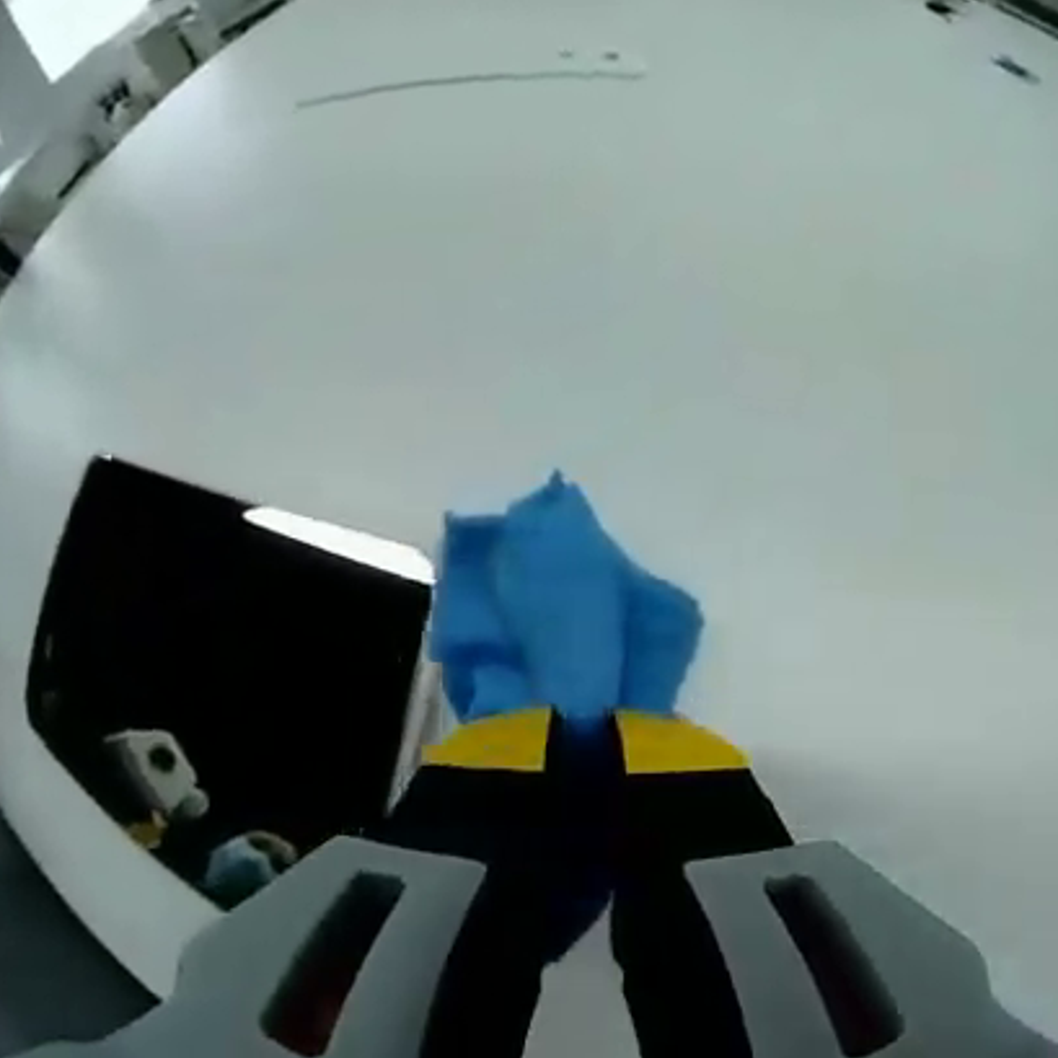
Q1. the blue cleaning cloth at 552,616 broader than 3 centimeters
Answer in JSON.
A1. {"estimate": true}

